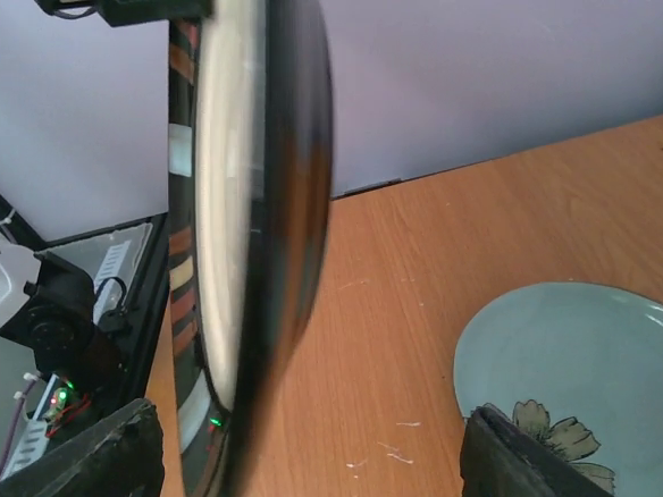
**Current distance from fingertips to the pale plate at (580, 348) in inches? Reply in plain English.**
Straight-line range from the fingertips to the pale plate: 13.9 inches.

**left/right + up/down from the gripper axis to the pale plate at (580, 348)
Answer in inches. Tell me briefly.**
Go 8.7 inches right and 6.1 inches down.

